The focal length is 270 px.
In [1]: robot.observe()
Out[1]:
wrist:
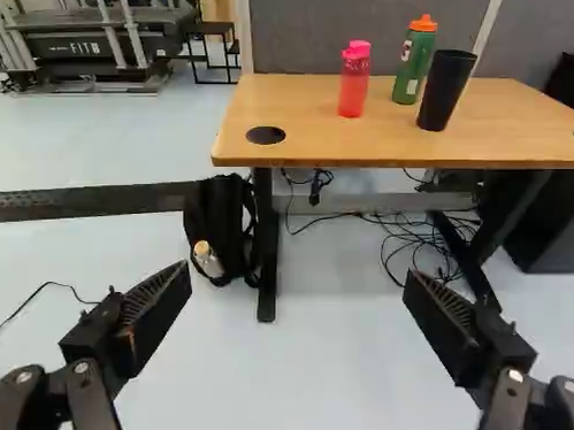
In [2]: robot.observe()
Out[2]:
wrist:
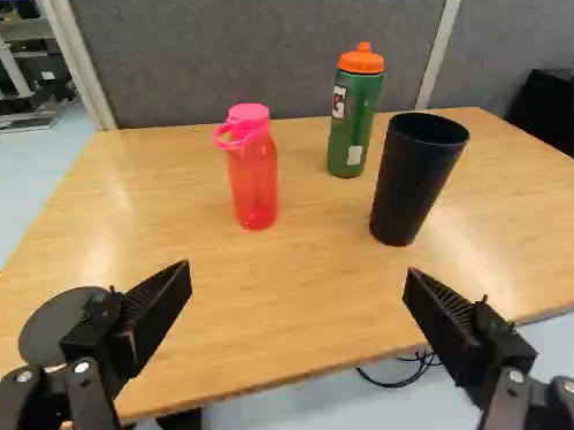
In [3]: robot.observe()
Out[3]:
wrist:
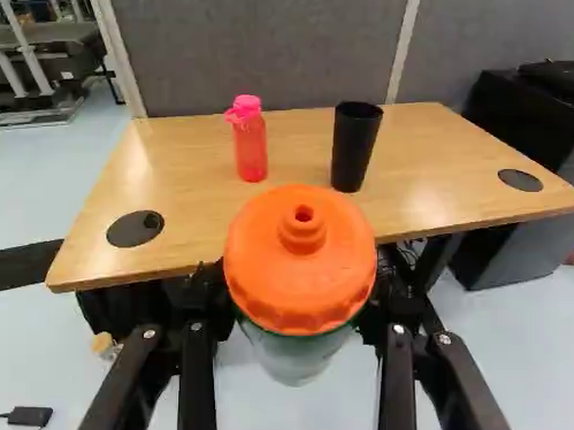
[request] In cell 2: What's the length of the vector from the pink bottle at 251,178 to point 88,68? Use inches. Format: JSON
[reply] {"value_in": 19.6}
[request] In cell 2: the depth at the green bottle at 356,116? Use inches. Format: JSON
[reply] {"value_in": 17.3}
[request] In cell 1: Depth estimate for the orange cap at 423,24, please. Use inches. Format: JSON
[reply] {"value_in": 26.2}
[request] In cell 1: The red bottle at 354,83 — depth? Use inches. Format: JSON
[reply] {"value_in": 26.1}
